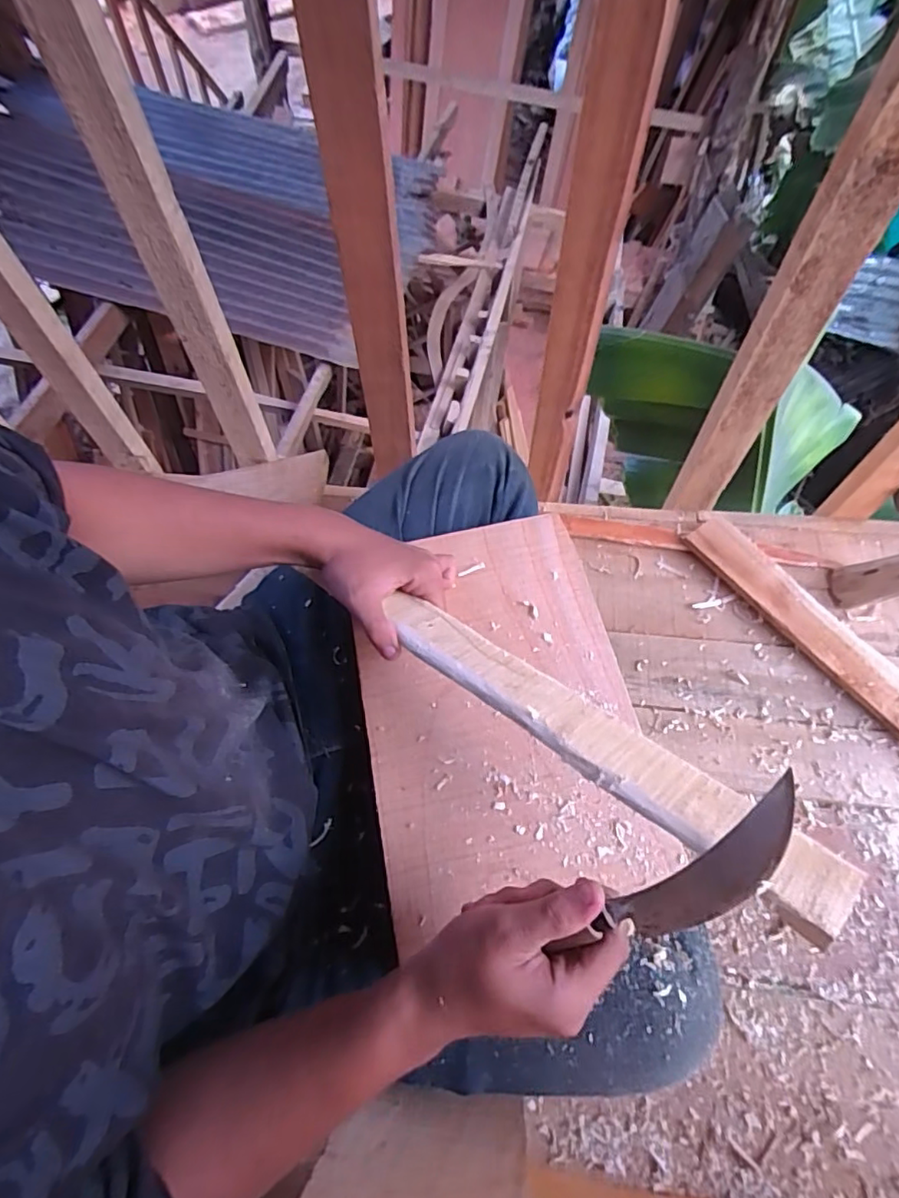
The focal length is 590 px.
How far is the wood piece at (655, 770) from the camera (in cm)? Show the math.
Endpoints: (397, 594), (849, 913)
Actual span: about 32.3 cm
Apparent span = sqrt((849 - 397)^2 + (913 - 594)^2) = 553 px
Distance from the camera = focal length * actual span / apparent span = 590 * 32.3 / 553 = 34.5 cm
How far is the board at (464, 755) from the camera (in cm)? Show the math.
Endpoints: (514, 521), (627, 892)
Actual span: about 30.5 cm
Apparent span = sqrt((627 - 514)^2 + (892 - 521)^2) = 388 px
Distance from the camera = focal length * actual span / apparent span = 590 * 30.5 / 388 = 46.4 cm
